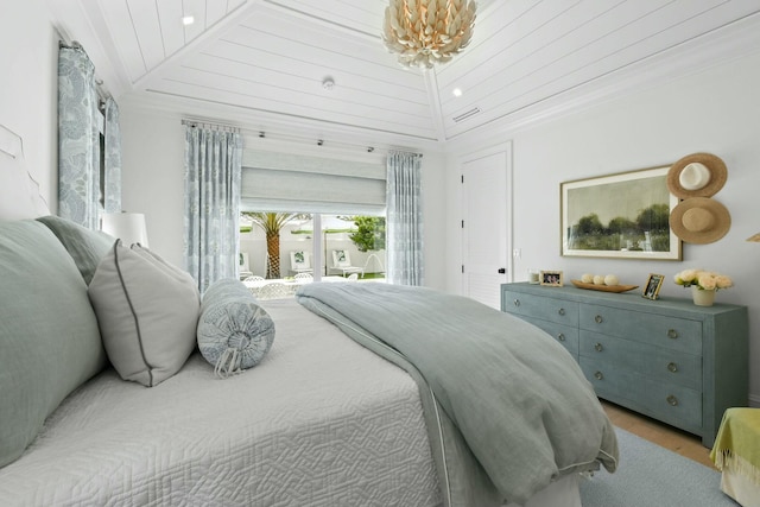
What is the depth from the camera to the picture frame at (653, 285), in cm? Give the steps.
Edges: (657, 273), (648, 299)
Physical span parallel to the image plane ~ 19.1 cm
Span in pixels = sqrt((657 - 648)**2 + (299 - 273)**2) = 28 px
Focal length ~ 360 px
Depth = focal length * physical span / span in pixels = 360 * 19.1 / 28 = 245.6 cm
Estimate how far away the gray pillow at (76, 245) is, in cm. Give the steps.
Edges: (37, 218), (89, 284)
Physical span parallel to the image plane ~ 27.1 cm
Span in pixels = sqrt((89 - 37)**2 + (284 - 218)**2) = 84 px
Depth = focal length * physical span / span in pixels = 360 * 27.1 / 84 = 116.1 cm
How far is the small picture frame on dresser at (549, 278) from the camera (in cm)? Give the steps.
Edges: (538, 278), (563, 278)
Physical span parallel to the image plane ~ 22.1 cm
Span in pixels = 563 - 538 = 25 px
Depth = focal length * physical span / span in pixels = 360 * 22.1 / 25 = 318.2 cm
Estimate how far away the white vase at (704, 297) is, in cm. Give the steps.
Edges: (691, 294), (716, 294)
Physical span parallel to the image plane ~ 15.2 cm
Span in pixels = 716 - 691 = 25 px
Depth = focal length * physical span / span in pixels = 360 * 15.2 / 25 = 218.9 cm
